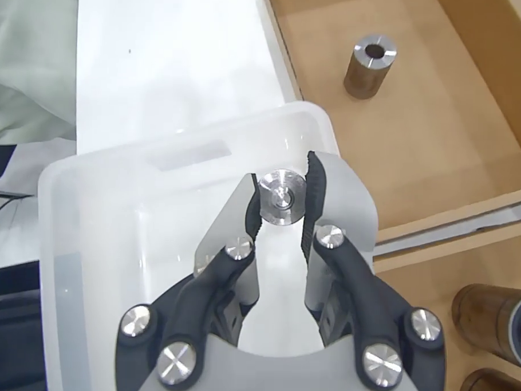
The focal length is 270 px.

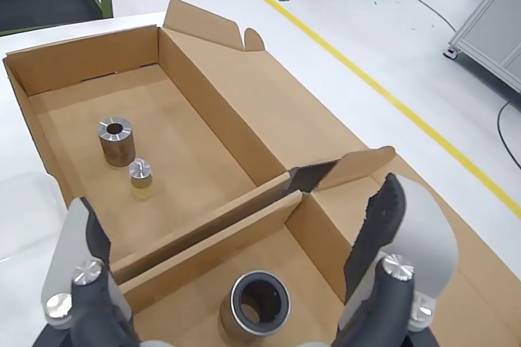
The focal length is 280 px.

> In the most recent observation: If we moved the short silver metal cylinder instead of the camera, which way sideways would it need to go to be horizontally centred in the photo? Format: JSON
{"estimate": "right"}
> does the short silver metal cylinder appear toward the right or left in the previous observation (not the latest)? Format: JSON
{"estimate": "right"}
